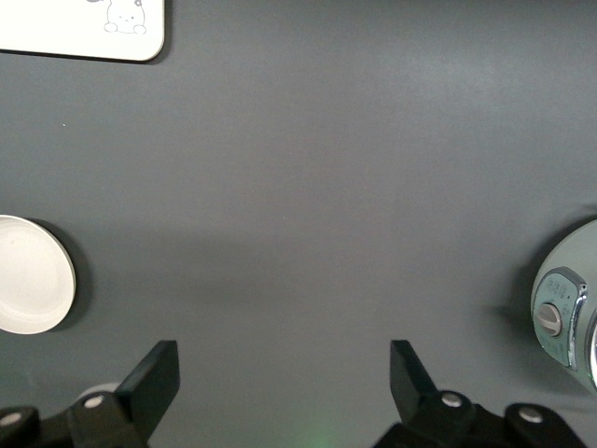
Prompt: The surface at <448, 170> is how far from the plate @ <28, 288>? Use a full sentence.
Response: The straight-line distance between the plate @ <28, 288> and the surface at <448, 170> is 685 mm.

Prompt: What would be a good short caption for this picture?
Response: Gripper over a mostly empty surface

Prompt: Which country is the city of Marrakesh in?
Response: Morocco

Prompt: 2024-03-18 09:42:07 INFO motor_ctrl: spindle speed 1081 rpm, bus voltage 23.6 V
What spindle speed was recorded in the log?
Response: 1081 rpm

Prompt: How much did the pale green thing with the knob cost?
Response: I can't tell its price from a photo.

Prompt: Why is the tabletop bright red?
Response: The tabletop is actually plain grey, not red.

